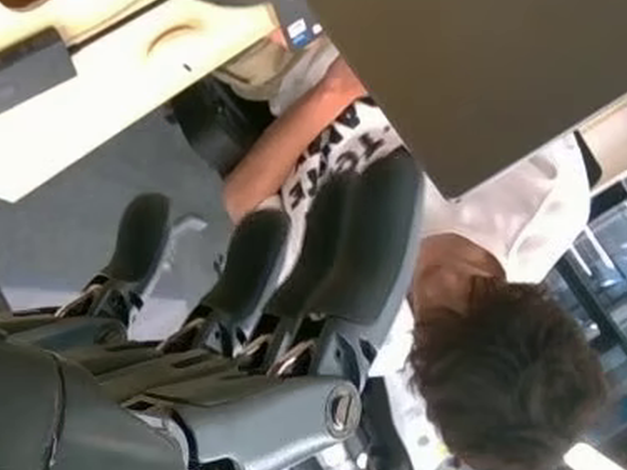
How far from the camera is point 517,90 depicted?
1.124ft

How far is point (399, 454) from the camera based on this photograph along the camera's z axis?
1.71 m

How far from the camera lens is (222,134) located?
98.1 centimetres

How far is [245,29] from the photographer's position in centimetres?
58.7

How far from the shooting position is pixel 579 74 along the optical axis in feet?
1.10

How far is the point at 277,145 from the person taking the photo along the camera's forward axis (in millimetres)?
942

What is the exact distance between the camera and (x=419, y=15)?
1.227ft

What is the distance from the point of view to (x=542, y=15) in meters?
0.35
